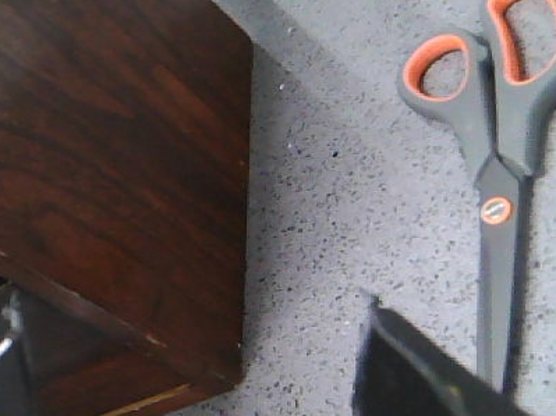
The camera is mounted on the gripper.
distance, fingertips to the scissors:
20.4 centimetres.
